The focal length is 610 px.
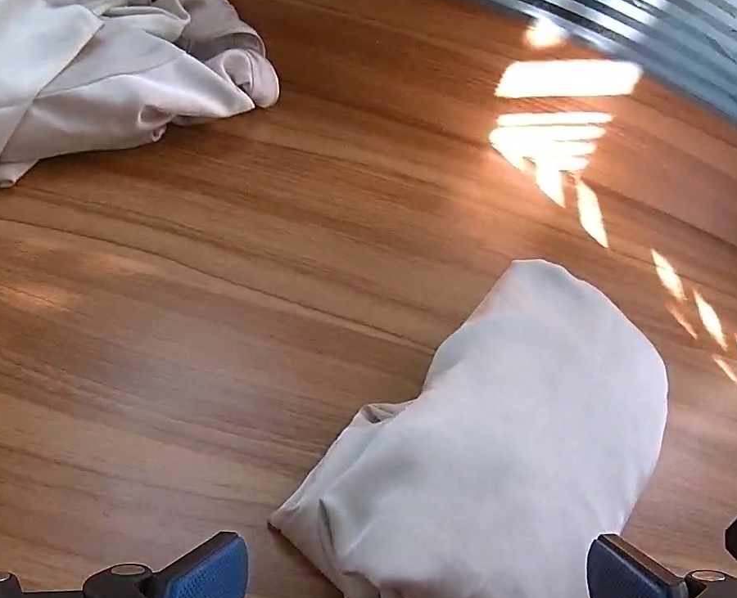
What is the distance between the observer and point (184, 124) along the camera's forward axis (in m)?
0.464

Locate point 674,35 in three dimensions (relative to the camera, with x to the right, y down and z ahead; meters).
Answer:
(0.261, -0.244, 0.462)

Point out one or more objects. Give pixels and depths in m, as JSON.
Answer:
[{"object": "folded pale grey garment", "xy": [494, 469], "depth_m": 0.249}, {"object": "wooden table", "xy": [183, 330], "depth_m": 0.332}]

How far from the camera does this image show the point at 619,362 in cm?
31.7

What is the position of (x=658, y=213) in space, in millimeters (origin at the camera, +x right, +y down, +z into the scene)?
(297, -97, 585)

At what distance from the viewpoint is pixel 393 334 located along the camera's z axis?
37.0 cm

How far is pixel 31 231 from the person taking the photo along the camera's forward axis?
0.353 meters

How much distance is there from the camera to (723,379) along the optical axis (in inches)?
17.23

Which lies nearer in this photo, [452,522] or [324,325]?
[452,522]

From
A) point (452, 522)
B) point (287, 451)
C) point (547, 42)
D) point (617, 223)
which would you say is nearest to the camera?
point (452, 522)

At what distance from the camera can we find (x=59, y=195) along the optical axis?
15.00 inches

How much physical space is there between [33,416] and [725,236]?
2.124ft

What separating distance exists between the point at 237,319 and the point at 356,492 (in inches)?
5.53

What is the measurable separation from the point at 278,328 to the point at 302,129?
219 millimetres

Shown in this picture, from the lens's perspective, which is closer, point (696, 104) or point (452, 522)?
point (452, 522)

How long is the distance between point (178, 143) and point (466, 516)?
351 mm

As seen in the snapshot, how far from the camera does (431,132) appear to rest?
0.554 metres

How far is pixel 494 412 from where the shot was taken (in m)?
0.270
